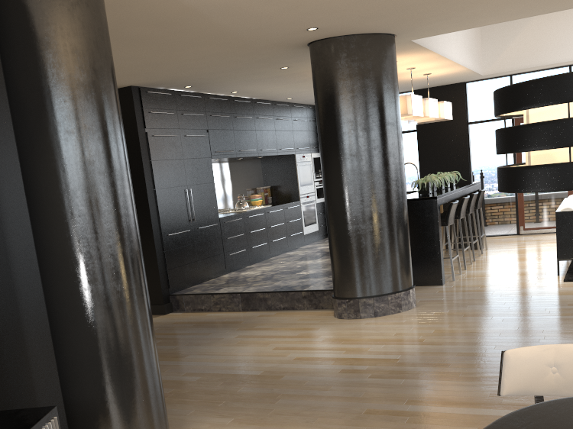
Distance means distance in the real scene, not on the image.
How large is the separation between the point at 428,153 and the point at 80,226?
32.7 ft

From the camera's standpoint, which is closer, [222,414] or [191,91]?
[222,414]

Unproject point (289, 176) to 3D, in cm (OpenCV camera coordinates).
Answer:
(5, -66, 1221)

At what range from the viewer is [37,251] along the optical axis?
3.49m

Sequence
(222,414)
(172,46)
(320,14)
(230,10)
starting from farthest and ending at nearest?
(172,46) > (320,14) > (230,10) > (222,414)

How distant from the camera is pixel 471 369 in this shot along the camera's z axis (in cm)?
479

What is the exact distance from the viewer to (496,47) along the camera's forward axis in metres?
11.5

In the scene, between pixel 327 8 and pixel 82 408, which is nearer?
pixel 82 408

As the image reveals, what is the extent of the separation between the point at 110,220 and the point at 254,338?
10.8 feet

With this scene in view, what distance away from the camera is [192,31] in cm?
569

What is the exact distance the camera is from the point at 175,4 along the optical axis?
4.80m

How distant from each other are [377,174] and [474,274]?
2.68 meters

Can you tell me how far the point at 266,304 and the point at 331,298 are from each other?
2.71 ft

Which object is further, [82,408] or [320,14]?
[320,14]

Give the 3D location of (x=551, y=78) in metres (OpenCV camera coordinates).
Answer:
(0.60, -0.30, 1.59)

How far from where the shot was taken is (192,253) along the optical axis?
8.88m

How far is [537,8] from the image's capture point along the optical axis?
21.4ft

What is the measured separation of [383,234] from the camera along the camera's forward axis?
6.80m

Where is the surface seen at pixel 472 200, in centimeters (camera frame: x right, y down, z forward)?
(262, -19, 970)

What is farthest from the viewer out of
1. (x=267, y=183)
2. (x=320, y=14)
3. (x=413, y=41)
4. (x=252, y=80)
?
(x=267, y=183)

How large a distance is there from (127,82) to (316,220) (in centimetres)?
573

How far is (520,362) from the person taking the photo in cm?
243

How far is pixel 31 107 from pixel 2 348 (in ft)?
3.97
